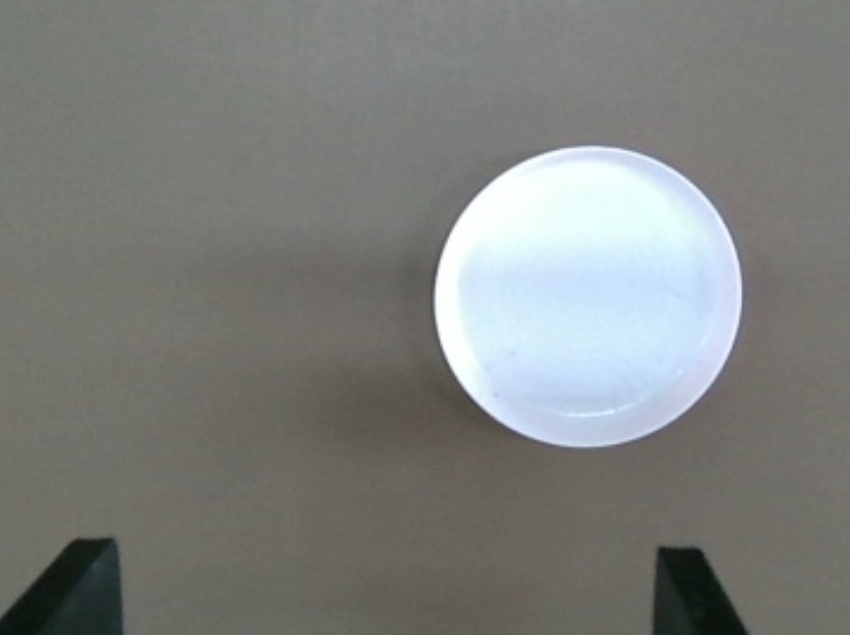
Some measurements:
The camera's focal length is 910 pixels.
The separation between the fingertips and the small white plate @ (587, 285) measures 41.0 centimeters.
